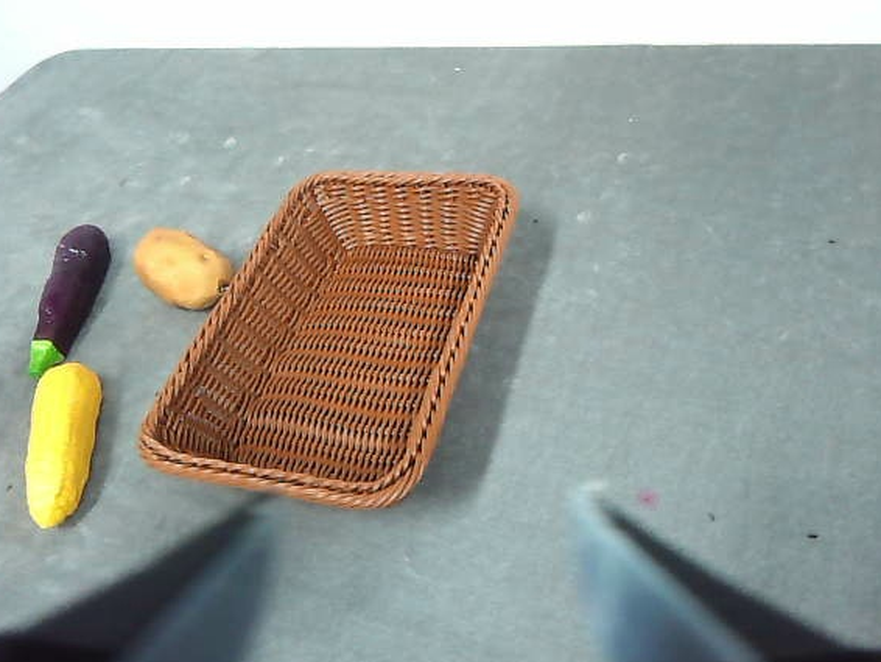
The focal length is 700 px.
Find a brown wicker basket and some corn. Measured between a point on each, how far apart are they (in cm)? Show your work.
Brown wicker basket: pixel (312, 388), depth: about 50.7 cm
Corn: pixel (70, 393), depth: about 51.0 cm
Offset in the image plane: about 17.4 cm
Depth offset = 51.0 - 50.7 = 0.3 cm
Straight-line distance = sqrt(offset in the image plane^2 + depth offset^2) = sqrt(17.4^2 + 0.3^2) = 17.4 cm
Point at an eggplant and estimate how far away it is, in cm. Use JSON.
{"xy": [80, 265], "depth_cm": 61.4}
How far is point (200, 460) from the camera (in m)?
0.419
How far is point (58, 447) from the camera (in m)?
0.483
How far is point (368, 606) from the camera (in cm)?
40.9
